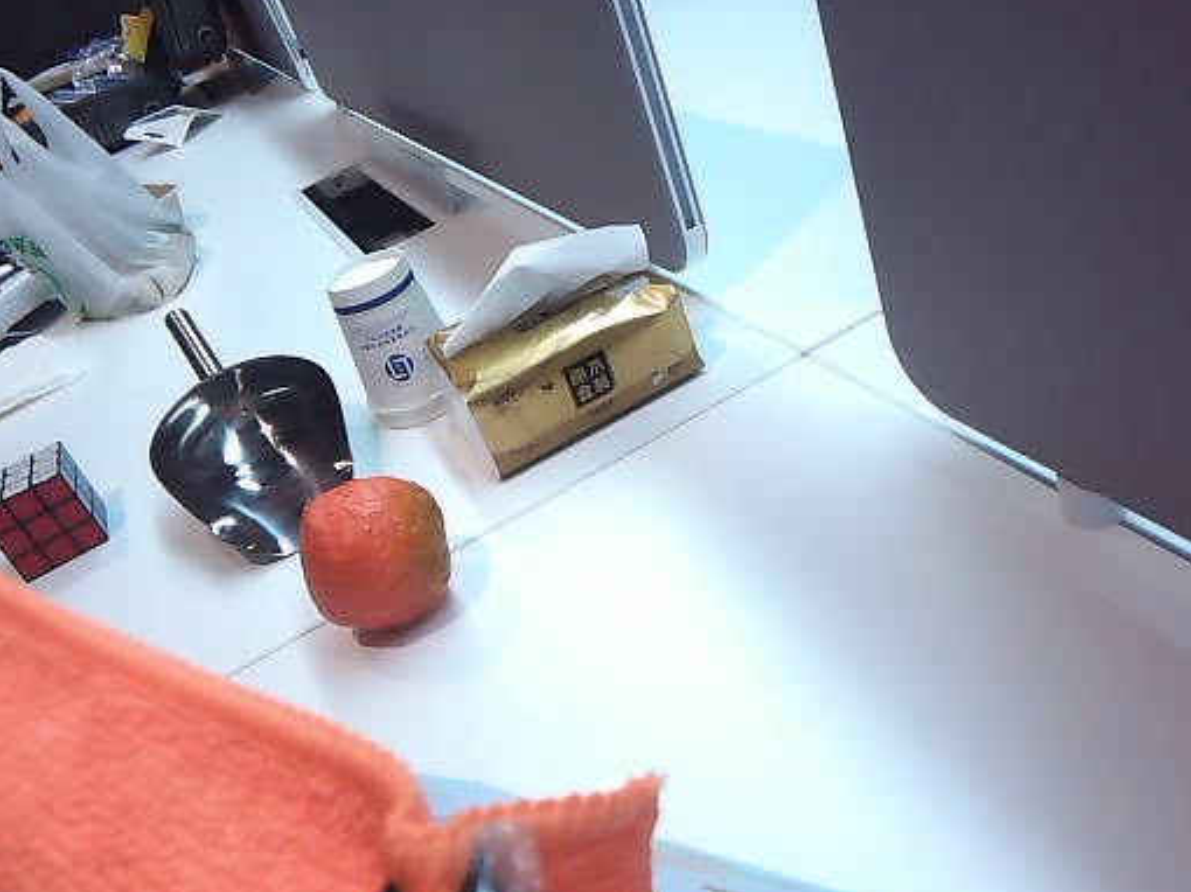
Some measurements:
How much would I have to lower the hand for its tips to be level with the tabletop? around 0.229 m
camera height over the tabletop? around 0.304 m
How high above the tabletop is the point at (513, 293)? around 0.082 m
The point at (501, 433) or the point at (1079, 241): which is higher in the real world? the point at (1079, 241)
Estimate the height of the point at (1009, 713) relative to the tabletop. around 0.000 m
